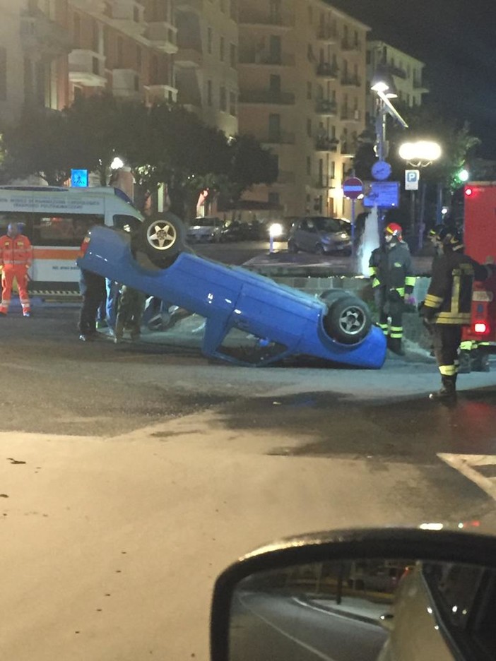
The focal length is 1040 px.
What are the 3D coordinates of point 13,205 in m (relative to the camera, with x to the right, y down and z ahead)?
(-4.62, -2.45, 20.53)

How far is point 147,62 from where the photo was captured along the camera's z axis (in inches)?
2435

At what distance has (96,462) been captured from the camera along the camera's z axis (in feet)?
25.6

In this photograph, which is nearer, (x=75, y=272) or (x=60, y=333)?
(x=60, y=333)

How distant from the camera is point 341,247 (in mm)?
39531

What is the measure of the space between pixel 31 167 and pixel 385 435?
120 ft

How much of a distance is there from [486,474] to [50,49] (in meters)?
38.1

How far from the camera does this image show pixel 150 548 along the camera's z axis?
5.89m

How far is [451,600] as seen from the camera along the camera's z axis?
2.11 meters

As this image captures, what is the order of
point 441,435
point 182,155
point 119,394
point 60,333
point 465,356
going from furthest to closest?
1. point 182,155
2. point 60,333
3. point 465,356
4. point 119,394
5. point 441,435

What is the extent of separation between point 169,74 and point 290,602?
64460 millimetres

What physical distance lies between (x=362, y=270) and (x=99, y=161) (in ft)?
83.8

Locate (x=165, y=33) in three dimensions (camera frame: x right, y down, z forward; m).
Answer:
(-4.92, -17.76, 62.41)

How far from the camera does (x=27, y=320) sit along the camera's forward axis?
17844 mm

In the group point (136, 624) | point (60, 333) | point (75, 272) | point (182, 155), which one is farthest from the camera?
point (182, 155)

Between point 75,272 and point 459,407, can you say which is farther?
point 75,272

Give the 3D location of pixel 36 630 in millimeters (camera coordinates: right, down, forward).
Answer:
(-955, 1356, 4711)

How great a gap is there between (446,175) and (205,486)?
49.8 metres

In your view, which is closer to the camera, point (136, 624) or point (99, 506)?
point (136, 624)

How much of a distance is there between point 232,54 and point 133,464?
232 feet

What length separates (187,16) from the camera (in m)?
67.9

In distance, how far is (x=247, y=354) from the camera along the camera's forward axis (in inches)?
544

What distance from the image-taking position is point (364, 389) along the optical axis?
11.5 metres
